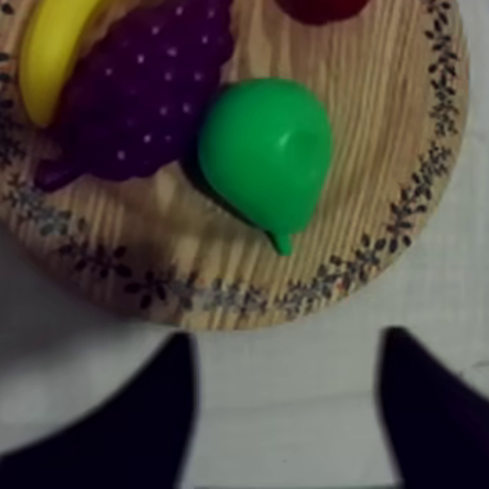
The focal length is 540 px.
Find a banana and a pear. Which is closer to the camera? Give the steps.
Banana: at (60, 32), depth ≈ 22.9 cm
Pear: at (265, 153), depth ≈ 25.2 cm
Comparison: 22.9 < 25.2
Answer: banana
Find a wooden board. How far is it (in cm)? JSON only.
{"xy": [388, 112], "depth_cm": 33.9}
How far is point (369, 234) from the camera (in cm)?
33.4
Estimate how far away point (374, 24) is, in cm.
33.1
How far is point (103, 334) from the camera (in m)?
0.286
